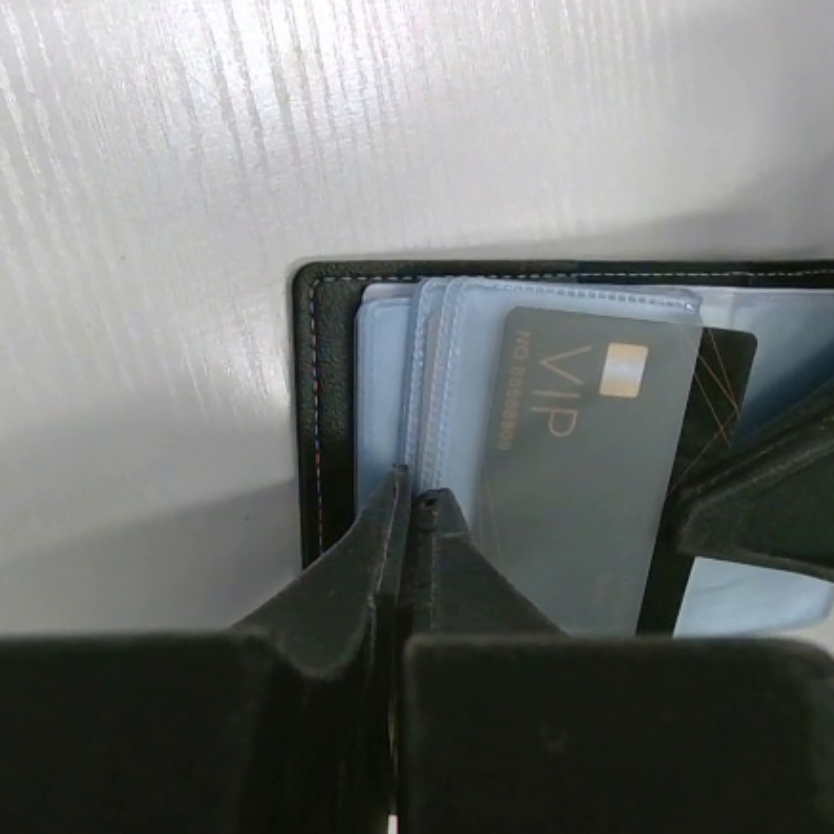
**Question:** Relative to the black card @ 613,410, which way is the card holder @ 328,287 in the photo: right or left?
**Answer:** left

**Question:** Does a 0.01 m forward stroke of the gripper leave the fingertips short of the card holder @ 328,287? Reply YES or NO.
**Answer:** YES

